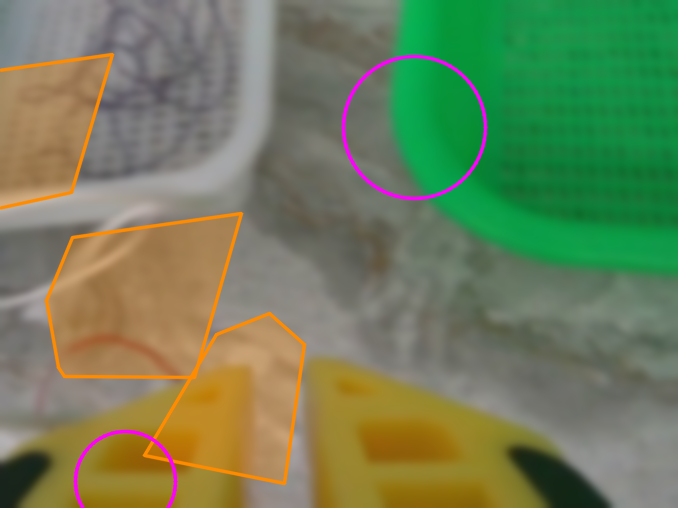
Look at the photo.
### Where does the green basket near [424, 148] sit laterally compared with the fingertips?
5.5 centimetres to the right

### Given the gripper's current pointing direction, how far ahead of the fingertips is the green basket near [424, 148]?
about 12.6 centimetres

